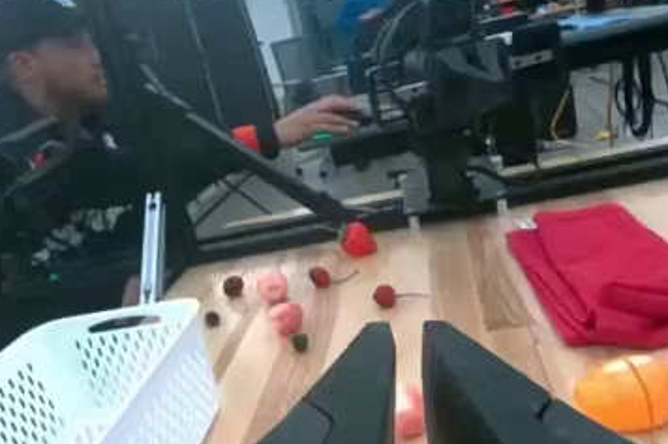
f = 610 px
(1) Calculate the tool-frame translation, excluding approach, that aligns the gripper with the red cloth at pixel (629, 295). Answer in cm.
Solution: right: 18.6 cm / down: 13.2 cm
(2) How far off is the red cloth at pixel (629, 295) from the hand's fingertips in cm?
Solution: about 37.0 cm
